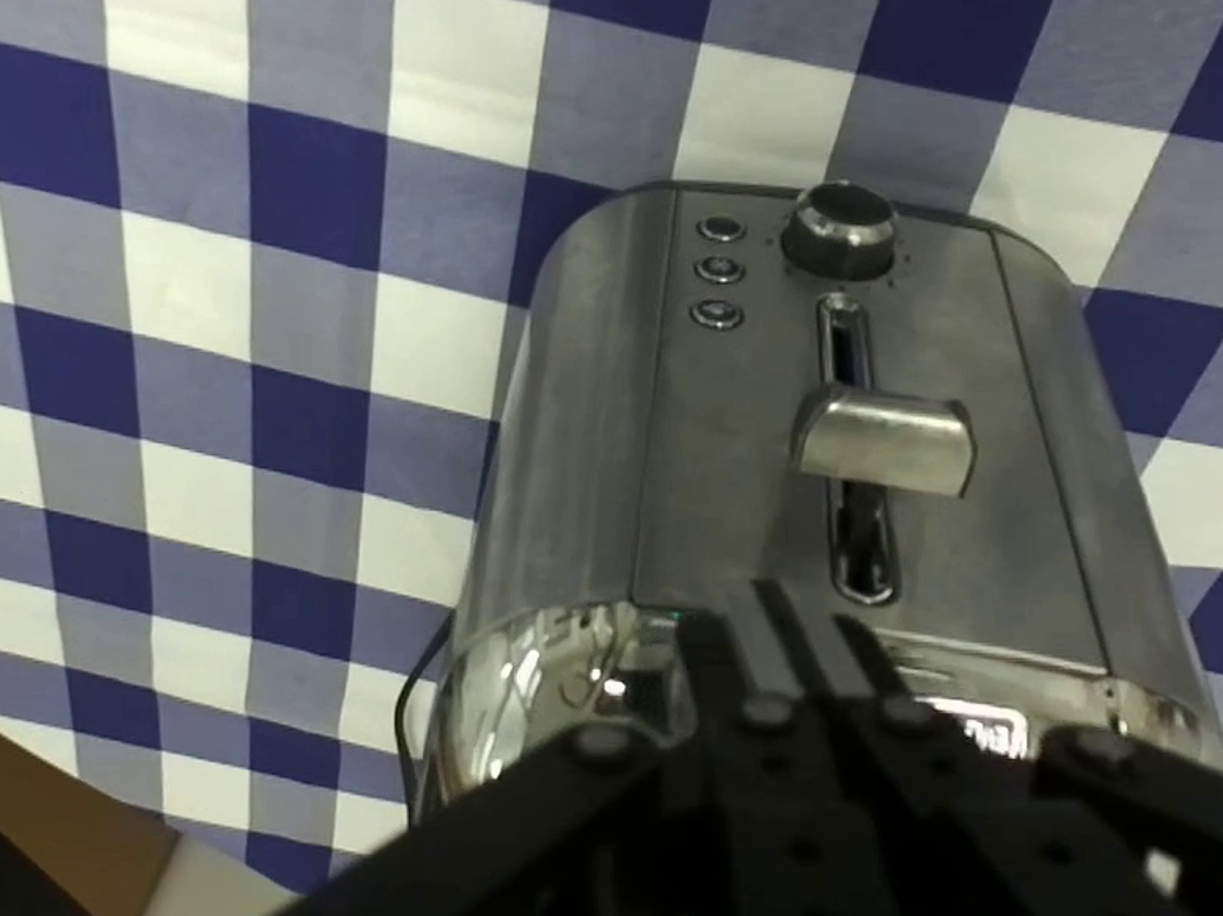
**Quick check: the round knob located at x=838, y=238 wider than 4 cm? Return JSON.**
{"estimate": false}

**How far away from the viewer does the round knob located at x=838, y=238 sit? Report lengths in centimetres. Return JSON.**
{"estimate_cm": 26.5}

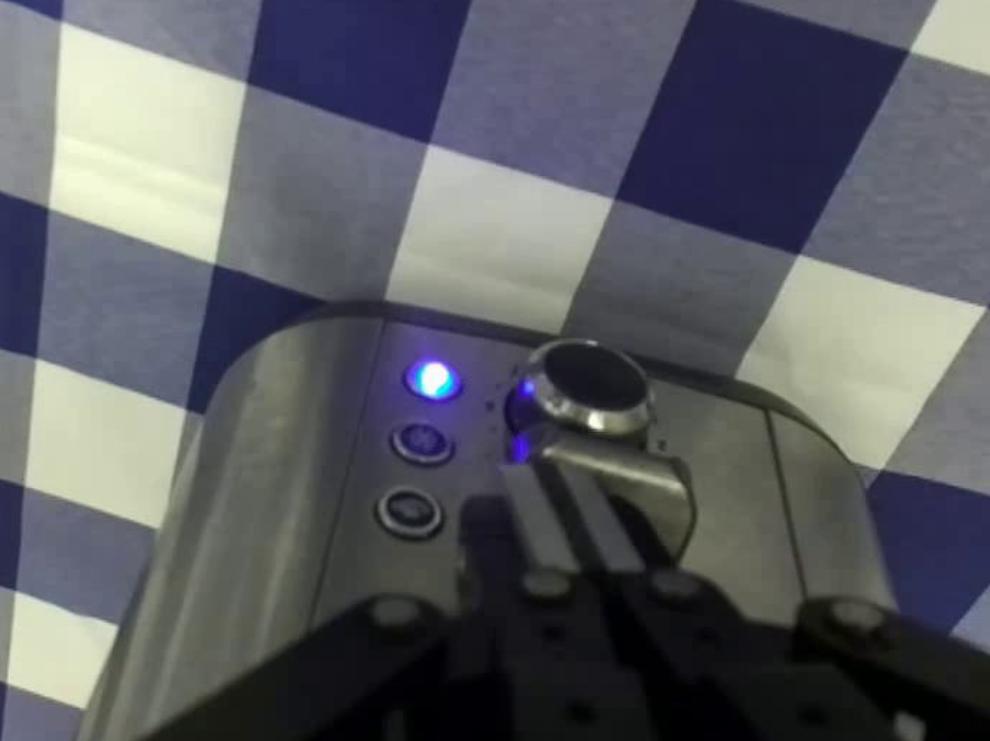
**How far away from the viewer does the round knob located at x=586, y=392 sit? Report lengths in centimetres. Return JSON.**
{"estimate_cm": 19.1}

